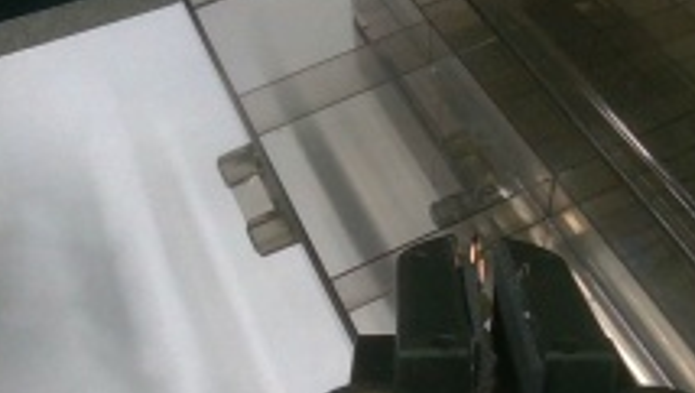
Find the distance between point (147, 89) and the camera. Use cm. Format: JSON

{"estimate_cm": 34.6}

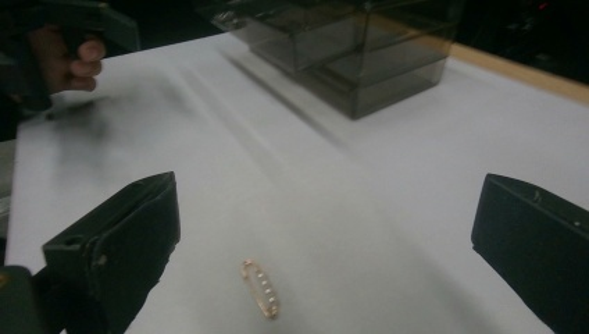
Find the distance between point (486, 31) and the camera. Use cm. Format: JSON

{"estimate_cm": 132.9}

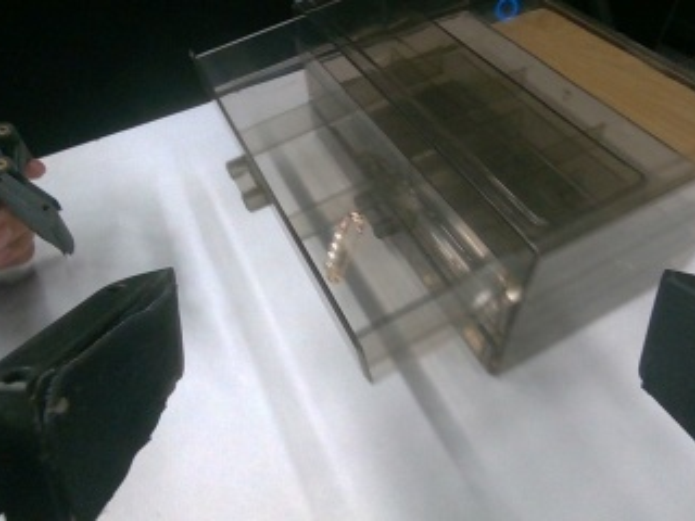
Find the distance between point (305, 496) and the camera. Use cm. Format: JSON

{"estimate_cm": 21.9}

